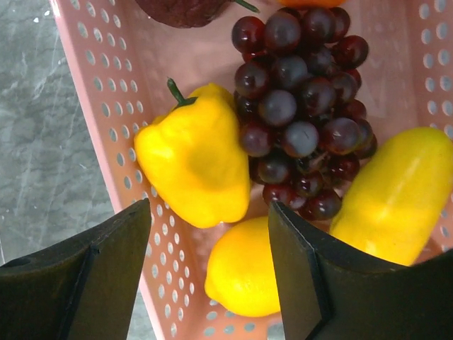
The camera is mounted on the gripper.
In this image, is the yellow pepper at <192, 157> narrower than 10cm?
Yes.
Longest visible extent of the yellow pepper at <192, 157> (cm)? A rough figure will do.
About 10cm.
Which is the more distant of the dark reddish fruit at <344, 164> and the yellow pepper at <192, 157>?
The dark reddish fruit.
